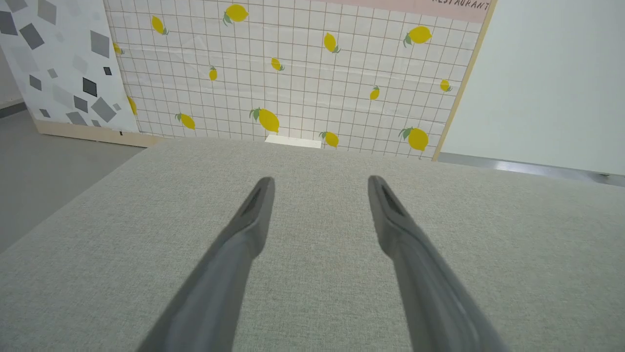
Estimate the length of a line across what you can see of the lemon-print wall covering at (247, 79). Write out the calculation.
Actual size ≈ 126.9 cm
Opposite edges: (123, 79), (462, 79)
Size in pixels = 462 − 123 = 339 px
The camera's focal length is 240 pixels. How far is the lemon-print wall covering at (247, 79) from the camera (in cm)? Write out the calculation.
Distance from the camera = focal length × actual size ÷ size in pixels = 240 × 126.9 ÷ 339 = 89.8 cm
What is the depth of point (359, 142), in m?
0.97
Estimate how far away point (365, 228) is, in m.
0.27
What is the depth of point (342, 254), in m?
0.24
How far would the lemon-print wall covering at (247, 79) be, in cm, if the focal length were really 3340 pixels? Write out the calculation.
Distance from the camera = focal length × actual size ÷ size in pixels = 3340 × 126.9 ÷ 339 = 1250.3 cm
